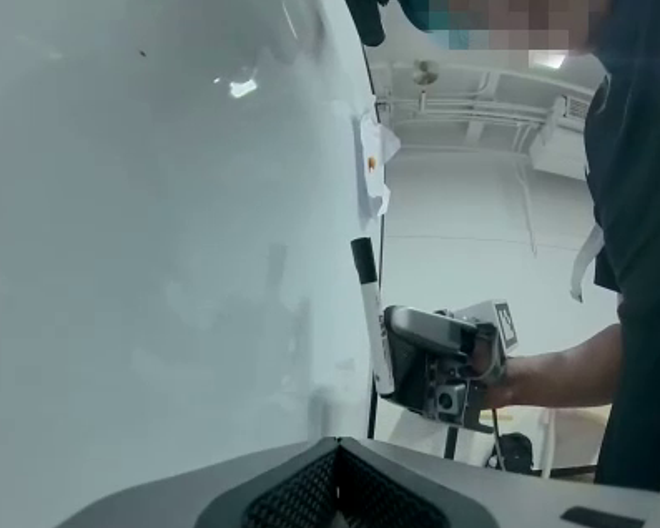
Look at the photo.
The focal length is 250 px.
Q1. Please report the distance between the lens and the spot at (132,354). [centimeters] Format: JSON
A1. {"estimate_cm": 7}

Q2. What is the true 3D distance from the spot at (132,354) to the spot at (398,427)? [centimeters] Format: JSON
A2. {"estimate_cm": 217}

Q3. Estimate depth: the spot at (401,264). [centimeters] Format: JSON
A3. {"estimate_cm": 215}

Q4. Estimate how far from the lens the spot at (398,427) is. [centimeters] Format: JSON
A4. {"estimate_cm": 171}

Q5. How far does the spot at (413,205) lie from the point of view of this shot? [centimeters] Format: JSON
A5. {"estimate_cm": 230}

Q6. I want to know how far the spot at (549,467) is from the camera. [centimeters] Format: JSON
A6. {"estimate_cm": 125}

